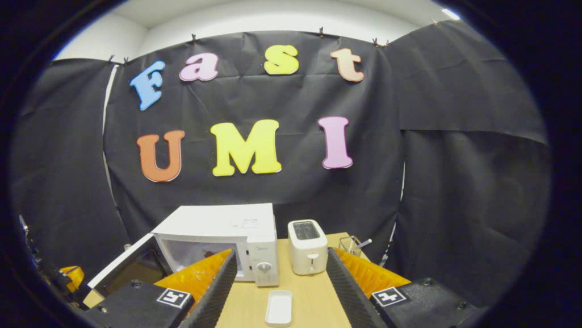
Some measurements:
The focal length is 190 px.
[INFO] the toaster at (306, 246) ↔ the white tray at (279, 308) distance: 25.6 cm
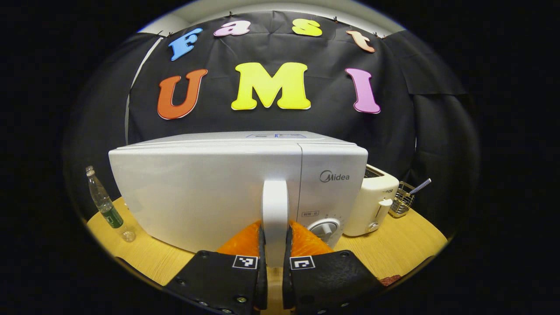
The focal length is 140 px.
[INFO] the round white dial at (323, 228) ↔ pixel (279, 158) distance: 10.3 cm
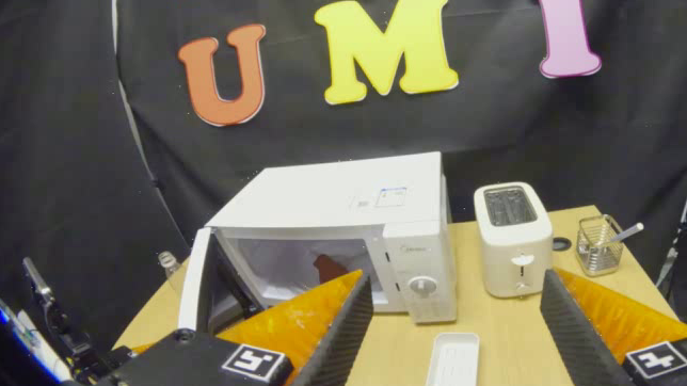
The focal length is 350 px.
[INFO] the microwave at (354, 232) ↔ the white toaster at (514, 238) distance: 26.1 cm
